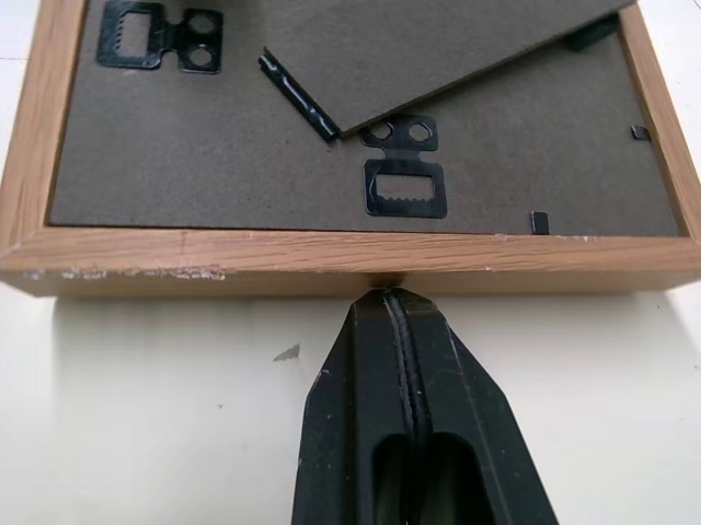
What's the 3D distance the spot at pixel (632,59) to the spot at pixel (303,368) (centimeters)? approximately 13.7 centimeters
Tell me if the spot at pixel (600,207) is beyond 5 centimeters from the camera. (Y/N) Y
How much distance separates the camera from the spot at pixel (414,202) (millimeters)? approximately 99 millimeters
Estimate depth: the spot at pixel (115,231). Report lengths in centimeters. approximately 8.6 centimeters
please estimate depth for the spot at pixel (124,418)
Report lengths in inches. approximately 3.7 inches
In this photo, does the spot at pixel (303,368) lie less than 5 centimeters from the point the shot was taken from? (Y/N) N
